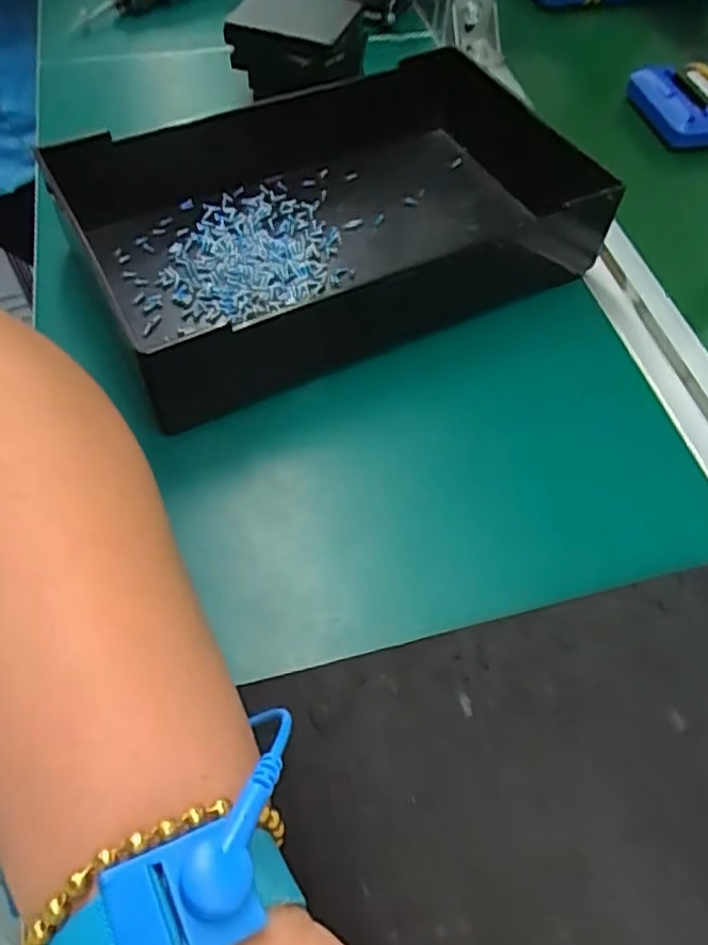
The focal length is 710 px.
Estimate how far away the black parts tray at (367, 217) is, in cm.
39.0
